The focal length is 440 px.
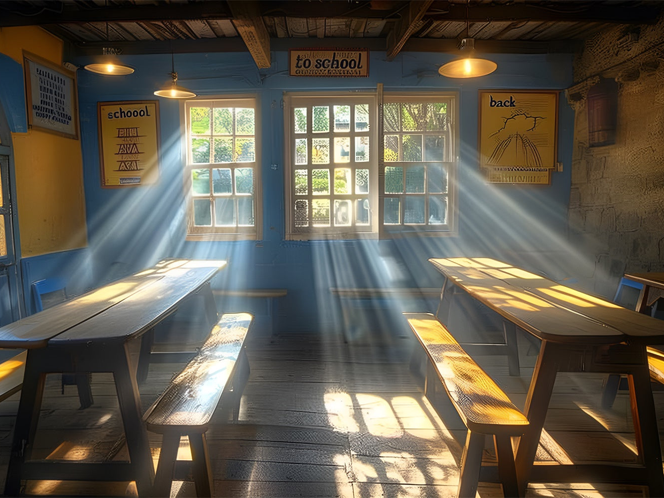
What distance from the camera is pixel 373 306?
15.9 feet

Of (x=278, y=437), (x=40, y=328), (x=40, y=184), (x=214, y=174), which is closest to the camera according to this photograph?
(x=40, y=328)

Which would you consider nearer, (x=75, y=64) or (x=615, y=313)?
(x=615, y=313)

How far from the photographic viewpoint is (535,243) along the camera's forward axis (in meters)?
5.22

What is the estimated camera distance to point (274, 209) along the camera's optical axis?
5.12 m

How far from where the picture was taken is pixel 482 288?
9.72ft

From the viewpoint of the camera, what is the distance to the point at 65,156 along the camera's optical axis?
4812 millimetres

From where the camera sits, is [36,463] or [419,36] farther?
[419,36]

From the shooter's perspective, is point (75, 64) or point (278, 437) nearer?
point (278, 437)

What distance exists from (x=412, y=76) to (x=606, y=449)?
405 centimetres

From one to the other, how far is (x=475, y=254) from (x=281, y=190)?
2.44 m

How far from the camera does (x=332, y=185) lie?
5266mm

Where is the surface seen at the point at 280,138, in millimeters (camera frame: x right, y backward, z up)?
(-592, -5040, 1273)

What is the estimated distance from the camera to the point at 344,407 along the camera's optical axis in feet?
10.3

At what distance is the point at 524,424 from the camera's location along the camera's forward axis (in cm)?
181

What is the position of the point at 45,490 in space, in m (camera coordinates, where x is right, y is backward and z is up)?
(-1.50, -2.28, -1.27)

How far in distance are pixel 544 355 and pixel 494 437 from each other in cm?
45

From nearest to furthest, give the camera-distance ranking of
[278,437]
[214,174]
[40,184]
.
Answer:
[278,437], [40,184], [214,174]

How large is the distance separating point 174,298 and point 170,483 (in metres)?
1.07

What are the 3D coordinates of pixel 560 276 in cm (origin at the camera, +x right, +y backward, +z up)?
(268, -517, -32)

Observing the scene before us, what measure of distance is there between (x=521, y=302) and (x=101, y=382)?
3303 millimetres

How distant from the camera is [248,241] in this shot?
5.16 metres

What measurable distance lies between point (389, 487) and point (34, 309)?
369 cm
